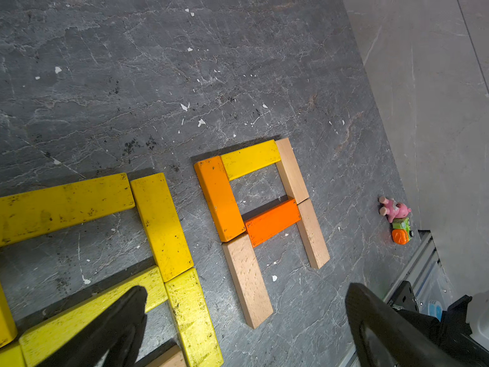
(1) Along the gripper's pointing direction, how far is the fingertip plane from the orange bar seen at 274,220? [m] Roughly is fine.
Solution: 0.16 m ahead.
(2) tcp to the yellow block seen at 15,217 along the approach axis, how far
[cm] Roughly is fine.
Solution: I'd say 6 cm.
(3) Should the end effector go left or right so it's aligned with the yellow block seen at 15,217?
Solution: From what I can see, left.
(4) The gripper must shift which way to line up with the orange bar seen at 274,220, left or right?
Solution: right
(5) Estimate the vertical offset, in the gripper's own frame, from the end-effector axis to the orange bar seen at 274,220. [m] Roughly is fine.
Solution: It's 0.07 m down.
